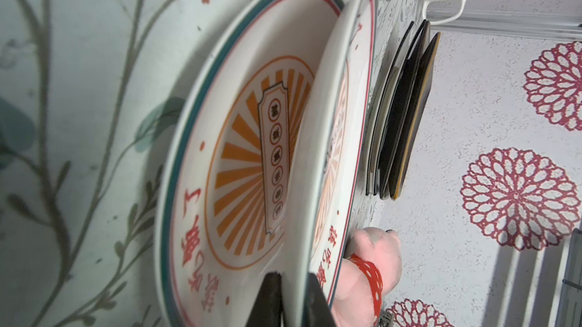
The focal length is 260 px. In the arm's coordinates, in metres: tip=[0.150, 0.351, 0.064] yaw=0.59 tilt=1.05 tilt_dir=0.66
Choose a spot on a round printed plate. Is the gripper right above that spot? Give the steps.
Round printed plate: at (223, 225)
Spot straight below the gripper: (214, 248)
Error right in the image ≈ 0.007 m
Error up in the image ≈ 0.006 m
Image right, in the arm's axes = (cos(yaw), sin(yaw)) = (cos(0.59), sin(0.59)) = (0.831, 0.556)
Image up, in the arm's axes = (-sin(yaw), cos(yaw)) = (-0.556, 0.831)
Move = error right · image right + error up · image up = 0.007 · (0.831, 0.556) + 0.006 · (-0.556, 0.831) = (0.002, 0.009) m
New position = tip + move = (0.150, 0.351) + (0.002, 0.009) = (0.152, 0.360) m
Distance to move = √(0.002² + 0.009²) = 0.009 m
Lined up (within 0.02 m)? 0.009 < 0.02, so yes
